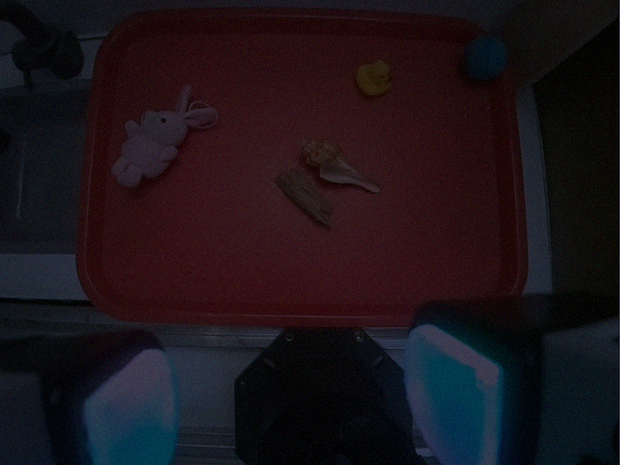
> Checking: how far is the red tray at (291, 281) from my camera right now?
Approximately 286 mm.
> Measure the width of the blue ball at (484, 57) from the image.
The blue ball at (484, 57): about 40 mm.
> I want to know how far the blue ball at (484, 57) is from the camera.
284 mm from the camera.
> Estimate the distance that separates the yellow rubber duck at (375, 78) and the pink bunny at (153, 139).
Close to 204 mm.
